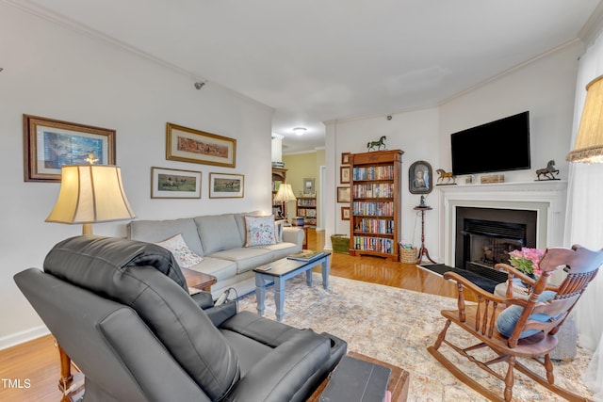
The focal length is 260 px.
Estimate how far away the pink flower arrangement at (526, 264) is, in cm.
183.6
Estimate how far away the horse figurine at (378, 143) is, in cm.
487.9
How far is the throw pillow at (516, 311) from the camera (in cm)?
148.5
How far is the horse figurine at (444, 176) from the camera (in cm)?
417.6
